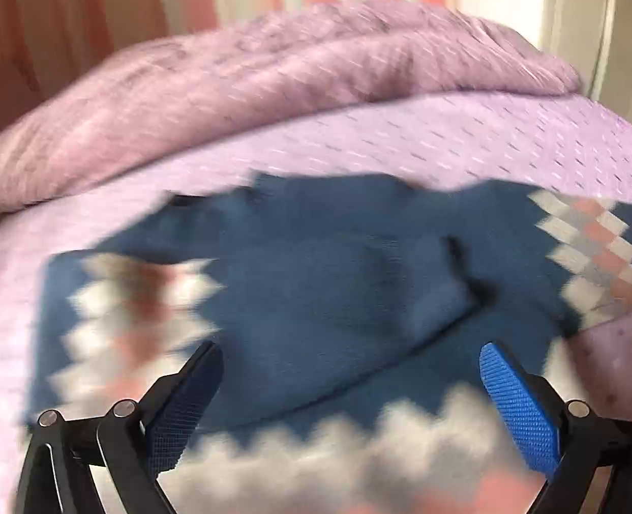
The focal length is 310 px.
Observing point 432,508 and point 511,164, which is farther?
point 511,164

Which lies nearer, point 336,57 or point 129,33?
point 336,57

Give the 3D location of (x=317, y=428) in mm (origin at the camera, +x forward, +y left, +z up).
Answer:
(189, 2, -114)

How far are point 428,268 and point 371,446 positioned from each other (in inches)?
5.66

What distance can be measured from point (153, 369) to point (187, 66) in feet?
1.876

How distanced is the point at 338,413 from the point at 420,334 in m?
0.080

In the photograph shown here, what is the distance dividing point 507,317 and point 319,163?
30.1cm

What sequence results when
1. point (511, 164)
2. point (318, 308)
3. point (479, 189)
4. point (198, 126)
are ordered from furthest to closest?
point (198, 126) → point (511, 164) → point (479, 189) → point (318, 308)

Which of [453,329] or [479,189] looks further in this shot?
[479,189]

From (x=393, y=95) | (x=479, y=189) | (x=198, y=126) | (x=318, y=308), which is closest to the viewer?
(x=318, y=308)

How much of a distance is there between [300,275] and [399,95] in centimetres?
45.7

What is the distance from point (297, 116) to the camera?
516mm

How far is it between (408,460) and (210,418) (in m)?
0.139

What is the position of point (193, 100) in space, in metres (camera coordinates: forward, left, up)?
(0.464, 0.215, 0.264)

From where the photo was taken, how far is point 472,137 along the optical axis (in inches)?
16.27

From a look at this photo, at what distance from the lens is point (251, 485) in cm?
16.7

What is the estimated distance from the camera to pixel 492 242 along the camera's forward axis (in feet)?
0.852

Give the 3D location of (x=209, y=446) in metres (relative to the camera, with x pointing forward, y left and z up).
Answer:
(0.189, 0.081, -0.135)

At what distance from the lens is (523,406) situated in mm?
69

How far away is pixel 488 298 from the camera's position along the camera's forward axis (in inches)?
8.75

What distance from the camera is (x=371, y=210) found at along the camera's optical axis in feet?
0.991

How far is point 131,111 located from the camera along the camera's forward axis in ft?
1.512

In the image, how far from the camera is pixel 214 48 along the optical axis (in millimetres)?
540
